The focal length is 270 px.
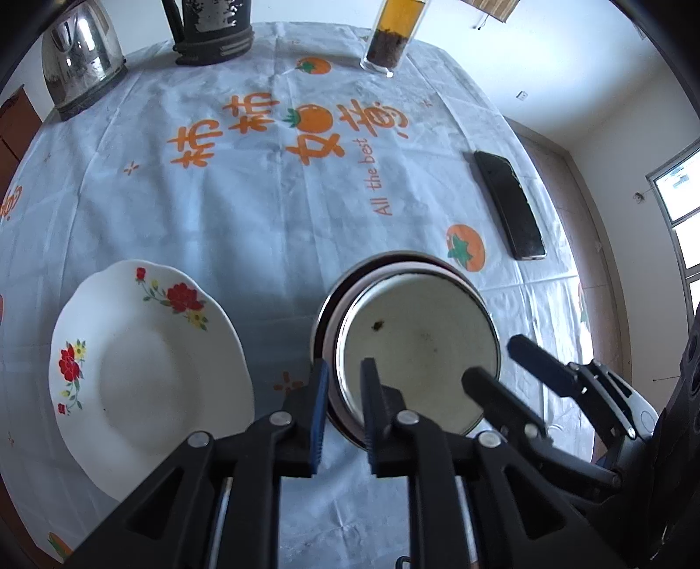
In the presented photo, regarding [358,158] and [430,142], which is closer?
[358,158]

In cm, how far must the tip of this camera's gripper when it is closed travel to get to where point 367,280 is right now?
4.8

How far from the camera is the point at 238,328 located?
18.7cm

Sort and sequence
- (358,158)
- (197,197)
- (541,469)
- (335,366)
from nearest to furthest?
1. (541,469)
2. (335,366)
3. (197,197)
4. (358,158)

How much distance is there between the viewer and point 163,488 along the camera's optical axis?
46mm

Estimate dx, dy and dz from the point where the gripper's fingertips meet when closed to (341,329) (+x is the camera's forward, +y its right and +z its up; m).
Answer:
(0.002, 0.000, 0.019)

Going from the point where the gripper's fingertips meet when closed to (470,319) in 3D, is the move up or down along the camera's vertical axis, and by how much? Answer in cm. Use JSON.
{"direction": "up", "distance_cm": 2.2}

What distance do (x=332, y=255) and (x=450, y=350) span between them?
118mm

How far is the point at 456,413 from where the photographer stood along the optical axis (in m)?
0.146

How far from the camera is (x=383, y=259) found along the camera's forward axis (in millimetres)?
153

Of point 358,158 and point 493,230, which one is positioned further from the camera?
point 493,230

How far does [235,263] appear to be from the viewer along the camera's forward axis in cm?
19.8

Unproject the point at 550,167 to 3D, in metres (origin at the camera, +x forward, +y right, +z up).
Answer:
(1.857, 2.122, 1.338)

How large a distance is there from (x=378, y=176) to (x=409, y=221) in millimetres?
57

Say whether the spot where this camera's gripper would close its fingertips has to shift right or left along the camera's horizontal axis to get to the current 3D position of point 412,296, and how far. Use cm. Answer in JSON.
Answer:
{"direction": "right", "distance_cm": 4.5}

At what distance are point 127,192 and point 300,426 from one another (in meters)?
0.274

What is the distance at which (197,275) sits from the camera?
0.620 ft

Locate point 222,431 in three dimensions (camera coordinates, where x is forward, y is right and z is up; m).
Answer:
(0.144, -0.077, -0.085)

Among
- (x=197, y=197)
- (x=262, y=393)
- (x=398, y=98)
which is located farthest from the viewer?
(x=398, y=98)

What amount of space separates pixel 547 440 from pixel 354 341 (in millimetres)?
130

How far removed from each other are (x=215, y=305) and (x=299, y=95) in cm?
28.2

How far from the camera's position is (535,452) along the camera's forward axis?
0.073 meters

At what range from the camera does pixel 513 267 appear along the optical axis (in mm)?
264

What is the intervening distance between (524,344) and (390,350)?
0.093m

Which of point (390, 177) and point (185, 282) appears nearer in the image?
point (185, 282)

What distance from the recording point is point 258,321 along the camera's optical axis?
0.630 ft

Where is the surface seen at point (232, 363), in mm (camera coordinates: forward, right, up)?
(145, -65, -38)
